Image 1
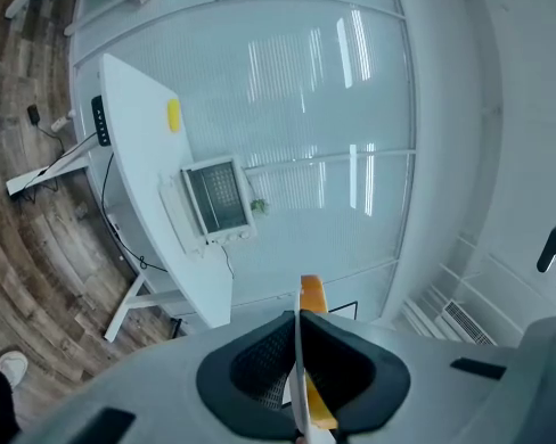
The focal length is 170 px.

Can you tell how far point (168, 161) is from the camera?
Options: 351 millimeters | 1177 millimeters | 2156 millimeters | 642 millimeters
642 millimeters
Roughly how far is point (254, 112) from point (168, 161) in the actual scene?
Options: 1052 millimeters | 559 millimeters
559 millimeters
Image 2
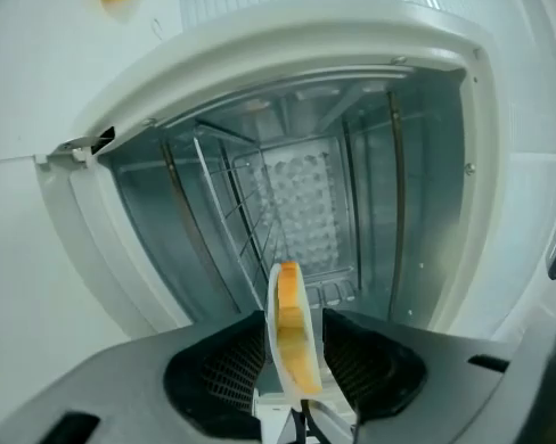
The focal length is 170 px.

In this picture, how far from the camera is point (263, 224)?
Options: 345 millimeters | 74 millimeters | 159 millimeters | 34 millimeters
345 millimeters
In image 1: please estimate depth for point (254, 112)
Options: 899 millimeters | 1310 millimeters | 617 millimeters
899 millimeters
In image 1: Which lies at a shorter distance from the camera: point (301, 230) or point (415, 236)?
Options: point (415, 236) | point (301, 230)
point (301, 230)
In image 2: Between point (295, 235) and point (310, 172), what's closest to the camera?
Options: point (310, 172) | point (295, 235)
point (310, 172)
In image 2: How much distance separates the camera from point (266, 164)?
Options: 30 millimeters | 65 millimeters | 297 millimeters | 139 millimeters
297 millimeters
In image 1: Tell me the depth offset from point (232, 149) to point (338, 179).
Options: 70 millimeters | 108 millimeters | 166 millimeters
166 millimeters
